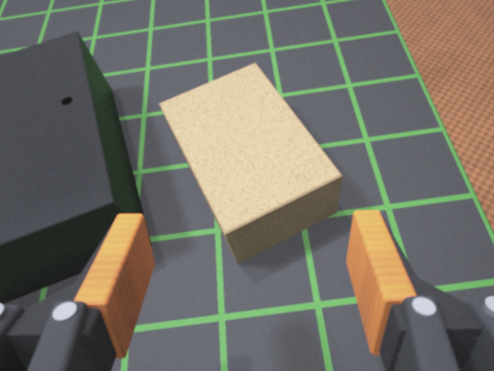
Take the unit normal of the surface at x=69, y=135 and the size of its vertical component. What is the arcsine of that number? 90°
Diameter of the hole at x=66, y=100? 0.6 cm
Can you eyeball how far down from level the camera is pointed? 58°
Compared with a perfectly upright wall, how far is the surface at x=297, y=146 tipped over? 90°
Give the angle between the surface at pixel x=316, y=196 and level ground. 90°
